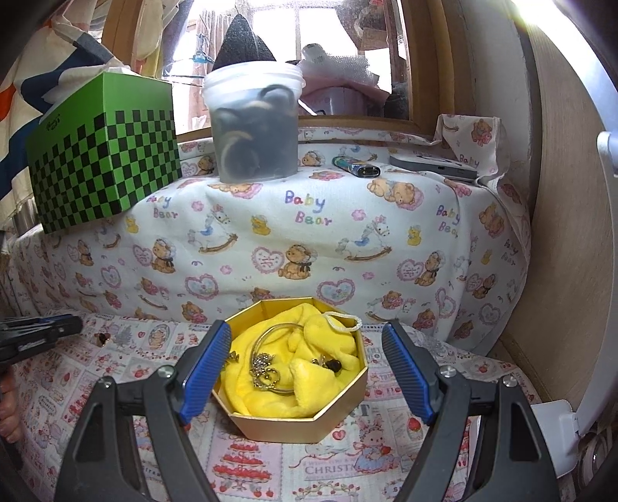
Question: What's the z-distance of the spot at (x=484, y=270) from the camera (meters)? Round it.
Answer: Around 0.21 meters

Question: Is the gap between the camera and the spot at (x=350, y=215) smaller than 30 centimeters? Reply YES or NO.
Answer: YES

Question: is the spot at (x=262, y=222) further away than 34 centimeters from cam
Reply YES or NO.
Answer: NO

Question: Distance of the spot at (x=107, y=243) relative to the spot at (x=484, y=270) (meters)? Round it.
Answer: Around 0.42 meters

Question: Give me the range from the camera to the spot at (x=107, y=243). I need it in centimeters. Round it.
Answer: Around 19 centimeters

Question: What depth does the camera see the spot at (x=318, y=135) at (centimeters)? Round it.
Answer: Around 25 centimeters

